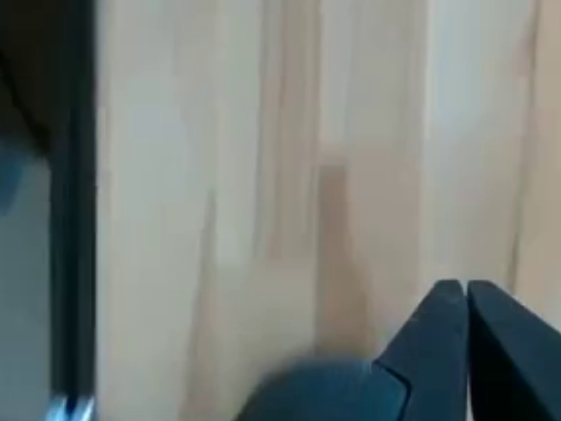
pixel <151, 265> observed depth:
29.2 cm.
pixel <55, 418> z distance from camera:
30.1 cm.
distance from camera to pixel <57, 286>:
30.2 cm.
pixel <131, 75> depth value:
28.7 cm.
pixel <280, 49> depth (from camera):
27.1 cm.
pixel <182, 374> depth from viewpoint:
29.3 cm.
